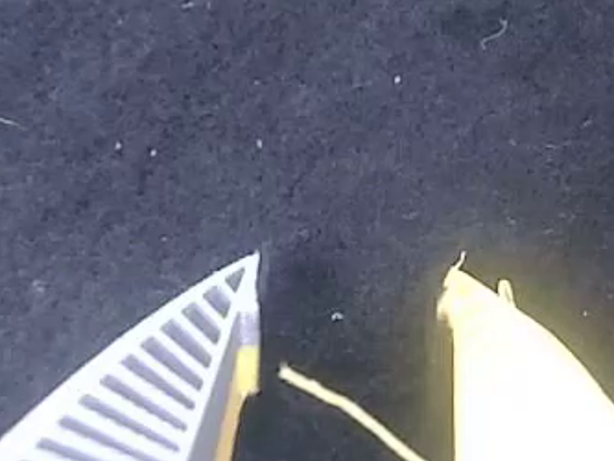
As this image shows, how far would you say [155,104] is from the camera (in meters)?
0.134

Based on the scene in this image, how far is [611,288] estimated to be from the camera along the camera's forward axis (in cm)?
13.9

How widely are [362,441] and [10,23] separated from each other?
0.086m

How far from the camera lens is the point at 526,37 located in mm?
137

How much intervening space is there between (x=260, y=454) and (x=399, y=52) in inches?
2.67

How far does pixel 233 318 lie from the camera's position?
10.8 cm

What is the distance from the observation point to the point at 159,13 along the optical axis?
0.438ft

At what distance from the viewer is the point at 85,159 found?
13.3 cm

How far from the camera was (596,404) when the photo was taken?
0.098 metres

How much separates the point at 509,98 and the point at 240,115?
45mm

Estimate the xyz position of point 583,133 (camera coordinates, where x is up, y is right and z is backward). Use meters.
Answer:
(0.016, 0.047, -0.138)

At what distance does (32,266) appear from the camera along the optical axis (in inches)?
5.24

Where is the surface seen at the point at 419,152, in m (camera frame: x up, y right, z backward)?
(0.013, 0.018, -0.136)

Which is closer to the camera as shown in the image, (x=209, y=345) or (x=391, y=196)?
(x=209, y=345)

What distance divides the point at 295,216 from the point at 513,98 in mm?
41

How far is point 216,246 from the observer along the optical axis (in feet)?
0.441

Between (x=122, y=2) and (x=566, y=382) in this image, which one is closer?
(x=566, y=382)

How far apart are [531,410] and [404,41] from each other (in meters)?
0.065

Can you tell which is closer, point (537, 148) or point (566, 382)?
point (566, 382)

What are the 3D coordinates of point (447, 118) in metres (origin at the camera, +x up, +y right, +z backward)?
(0.018, 0.023, -0.136)
